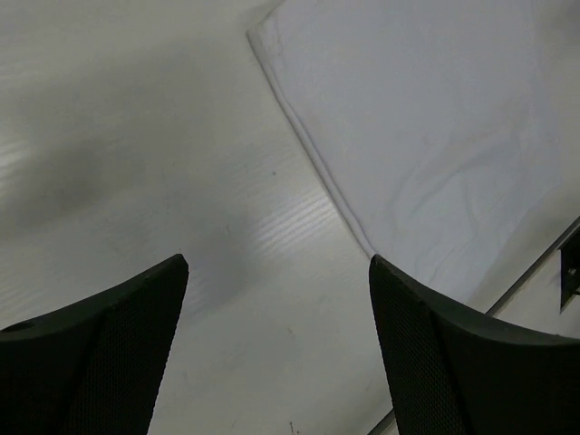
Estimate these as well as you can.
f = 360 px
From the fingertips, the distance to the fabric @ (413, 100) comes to 22.9 cm.
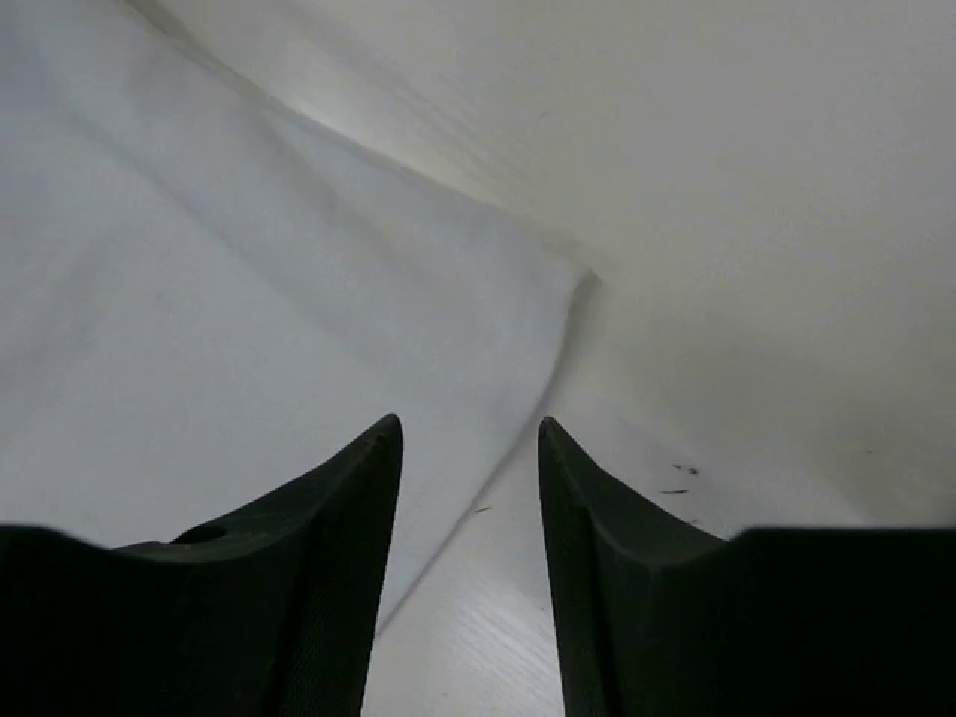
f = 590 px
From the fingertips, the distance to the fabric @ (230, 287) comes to 15.7 cm.
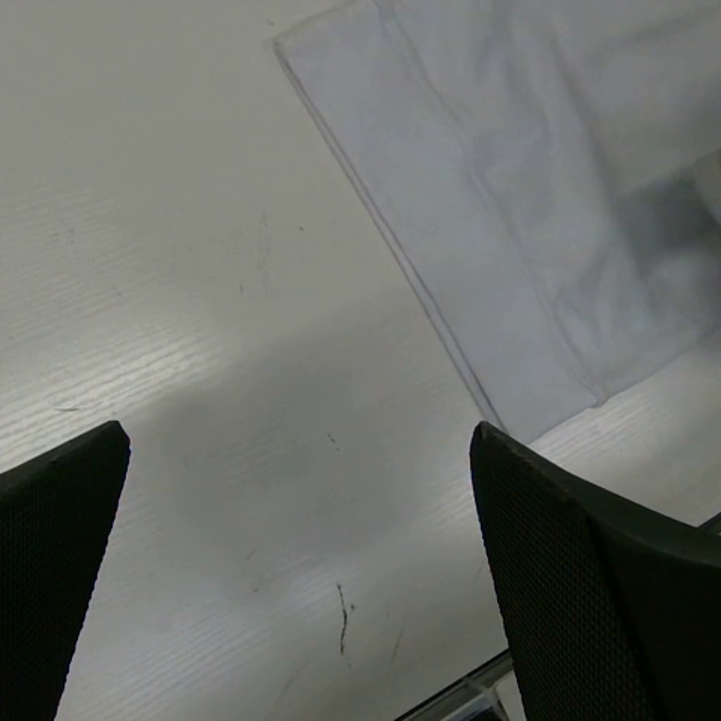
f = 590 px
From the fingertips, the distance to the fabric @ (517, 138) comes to 32.1 cm.
